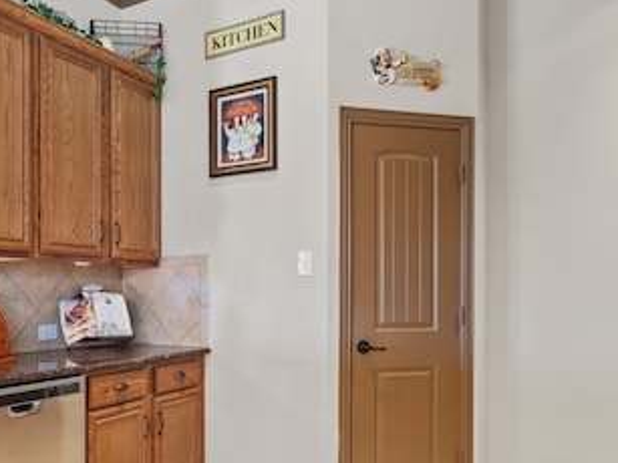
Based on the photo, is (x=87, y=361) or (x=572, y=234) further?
(x=572, y=234)

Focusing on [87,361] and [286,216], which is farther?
[286,216]

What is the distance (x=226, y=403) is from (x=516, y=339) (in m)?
1.59

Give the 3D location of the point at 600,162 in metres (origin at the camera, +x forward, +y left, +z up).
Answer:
(3.32, -1.43, 0.33)

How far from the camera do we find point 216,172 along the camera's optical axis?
3.24m

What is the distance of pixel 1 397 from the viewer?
1993mm

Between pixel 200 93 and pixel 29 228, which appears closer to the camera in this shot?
pixel 29 228

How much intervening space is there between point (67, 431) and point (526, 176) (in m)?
2.65

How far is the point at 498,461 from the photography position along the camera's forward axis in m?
3.36

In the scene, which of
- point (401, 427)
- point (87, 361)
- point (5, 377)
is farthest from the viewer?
point (401, 427)

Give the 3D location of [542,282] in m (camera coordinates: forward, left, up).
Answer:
(3.37, -1.20, -0.28)

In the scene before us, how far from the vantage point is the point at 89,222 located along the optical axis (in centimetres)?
287

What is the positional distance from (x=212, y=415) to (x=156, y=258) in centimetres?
93

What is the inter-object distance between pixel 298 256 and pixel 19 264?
1414 millimetres

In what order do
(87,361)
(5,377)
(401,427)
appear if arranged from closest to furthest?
(5,377) < (87,361) < (401,427)

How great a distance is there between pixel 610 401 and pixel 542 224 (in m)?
0.95

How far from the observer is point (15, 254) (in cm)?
248

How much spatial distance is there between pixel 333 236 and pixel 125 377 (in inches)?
47.1

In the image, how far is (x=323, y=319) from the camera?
2.94 m

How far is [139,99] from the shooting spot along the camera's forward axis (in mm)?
3281

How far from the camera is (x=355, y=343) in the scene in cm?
300

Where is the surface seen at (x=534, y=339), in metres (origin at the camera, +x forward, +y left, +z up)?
(3.36, -1.17, -0.58)

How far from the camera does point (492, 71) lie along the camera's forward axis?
354 cm
